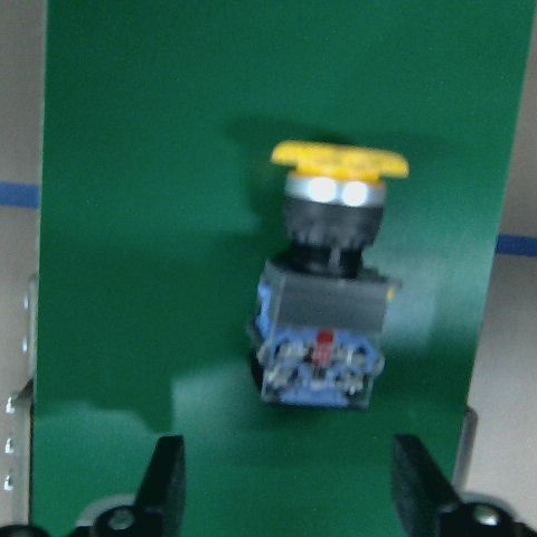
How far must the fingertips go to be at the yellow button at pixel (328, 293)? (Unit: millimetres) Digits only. 55
